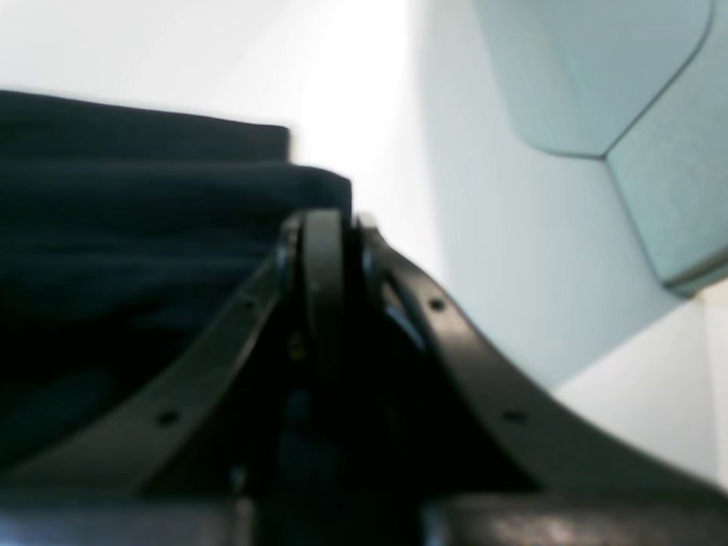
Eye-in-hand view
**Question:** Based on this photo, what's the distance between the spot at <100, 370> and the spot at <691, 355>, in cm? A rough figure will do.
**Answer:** 28

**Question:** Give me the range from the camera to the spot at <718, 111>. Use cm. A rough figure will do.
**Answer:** 21

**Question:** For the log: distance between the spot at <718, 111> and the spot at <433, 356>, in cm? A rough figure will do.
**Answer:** 24

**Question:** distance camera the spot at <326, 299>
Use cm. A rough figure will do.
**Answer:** 10

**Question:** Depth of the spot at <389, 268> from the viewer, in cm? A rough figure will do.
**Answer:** 10

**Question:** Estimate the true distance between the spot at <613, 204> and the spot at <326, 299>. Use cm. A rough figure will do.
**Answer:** 25

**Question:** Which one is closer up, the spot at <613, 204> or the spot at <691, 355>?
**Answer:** spot at <691, 355>

